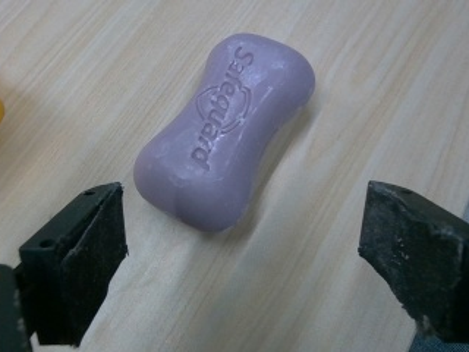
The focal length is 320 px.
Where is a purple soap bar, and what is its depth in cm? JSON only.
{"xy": [198, 162], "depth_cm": 12.1}
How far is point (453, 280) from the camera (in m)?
0.064
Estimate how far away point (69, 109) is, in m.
0.170
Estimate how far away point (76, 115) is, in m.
0.168
